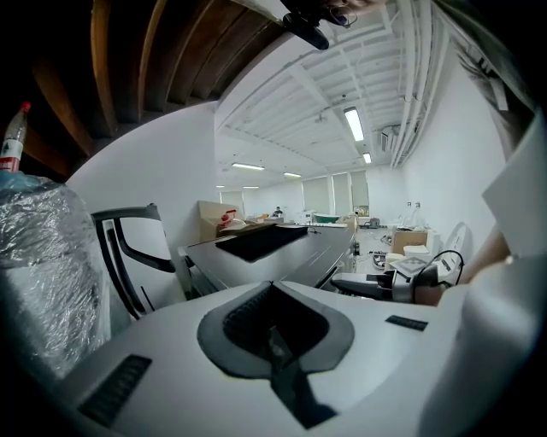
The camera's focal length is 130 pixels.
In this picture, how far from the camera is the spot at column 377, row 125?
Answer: 1.970 metres
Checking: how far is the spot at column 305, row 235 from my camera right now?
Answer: 0.514 metres
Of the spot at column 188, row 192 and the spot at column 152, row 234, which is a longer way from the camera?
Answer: the spot at column 188, row 192
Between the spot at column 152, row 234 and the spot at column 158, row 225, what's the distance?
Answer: 0.086 metres
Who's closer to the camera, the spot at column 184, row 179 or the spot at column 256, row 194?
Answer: the spot at column 184, row 179
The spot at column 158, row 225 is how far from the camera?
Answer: 0.706 metres
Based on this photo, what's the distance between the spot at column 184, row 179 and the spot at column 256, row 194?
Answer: 5.068 metres
